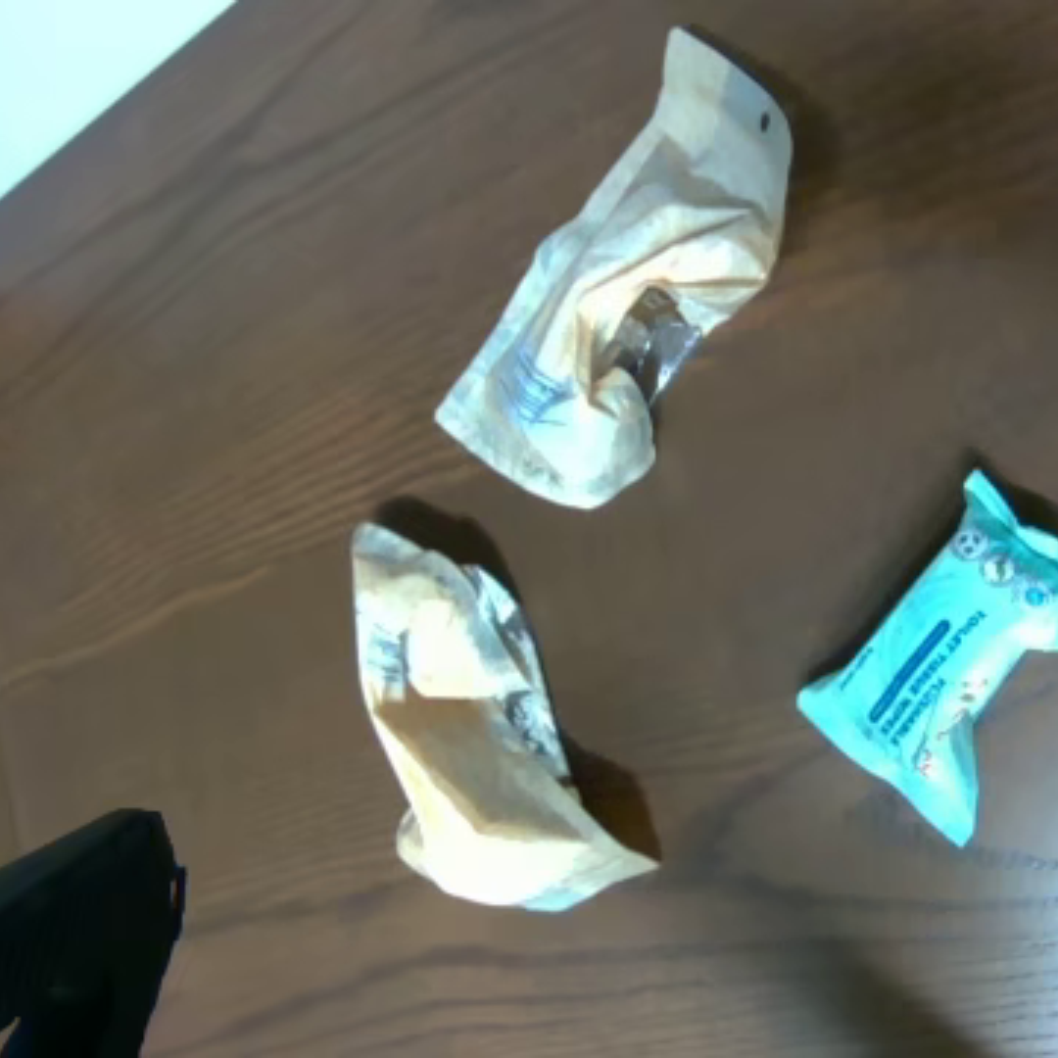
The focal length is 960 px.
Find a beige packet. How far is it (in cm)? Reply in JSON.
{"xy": [498, 833], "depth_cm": 42.8}
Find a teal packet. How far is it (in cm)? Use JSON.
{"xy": [1009, 598], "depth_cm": 34.4}
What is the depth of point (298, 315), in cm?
56.5
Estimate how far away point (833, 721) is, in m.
0.390
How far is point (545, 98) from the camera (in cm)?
49.4
